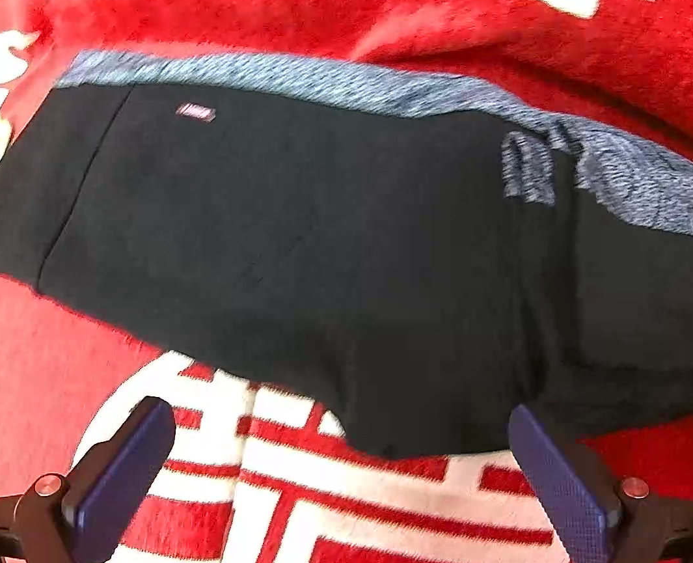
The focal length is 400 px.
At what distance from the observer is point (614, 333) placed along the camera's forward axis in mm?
152

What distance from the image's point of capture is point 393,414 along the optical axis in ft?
0.598

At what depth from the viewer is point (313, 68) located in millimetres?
230

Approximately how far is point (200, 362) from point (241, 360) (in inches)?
0.85

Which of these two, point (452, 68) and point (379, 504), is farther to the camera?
point (452, 68)

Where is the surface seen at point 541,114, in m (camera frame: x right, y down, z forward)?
(0.125, -0.106, 0.219)

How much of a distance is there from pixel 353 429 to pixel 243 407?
5.6 centimetres

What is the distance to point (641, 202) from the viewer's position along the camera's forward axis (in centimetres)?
19.1

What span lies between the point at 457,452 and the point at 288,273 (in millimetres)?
122

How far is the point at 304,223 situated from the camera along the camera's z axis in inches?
8.13

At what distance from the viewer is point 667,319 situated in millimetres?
150

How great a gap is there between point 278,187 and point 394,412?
0.429ft

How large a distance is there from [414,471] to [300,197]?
15.3 centimetres

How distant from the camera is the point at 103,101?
0.718ft

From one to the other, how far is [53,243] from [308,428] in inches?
7.37

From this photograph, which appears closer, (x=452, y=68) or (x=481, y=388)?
(x=481, y=388)

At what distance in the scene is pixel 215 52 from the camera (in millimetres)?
248

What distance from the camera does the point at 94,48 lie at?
24.7cm

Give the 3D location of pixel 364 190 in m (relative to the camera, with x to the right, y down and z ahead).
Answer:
(0.010, -0.049, 0.212)

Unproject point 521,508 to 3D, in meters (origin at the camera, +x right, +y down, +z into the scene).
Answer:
(0.090, 0.116, 0.168)
